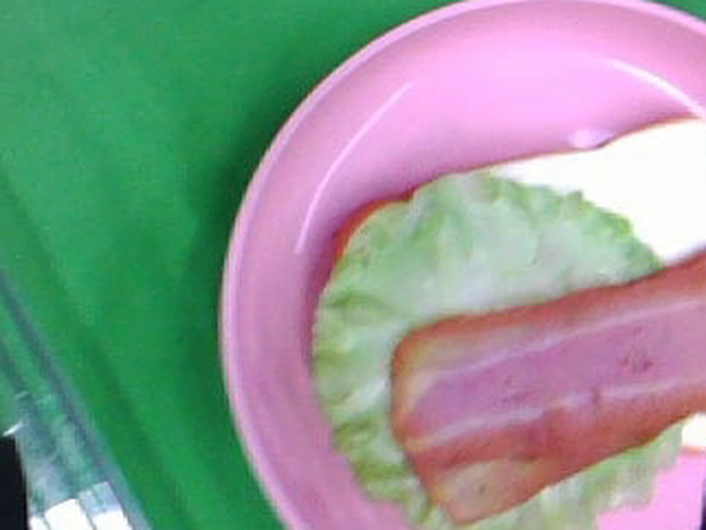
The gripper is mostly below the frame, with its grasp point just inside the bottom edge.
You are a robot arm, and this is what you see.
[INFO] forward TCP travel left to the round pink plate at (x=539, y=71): 0.239 metres
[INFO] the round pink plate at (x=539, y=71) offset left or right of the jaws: right by 0.060 metres
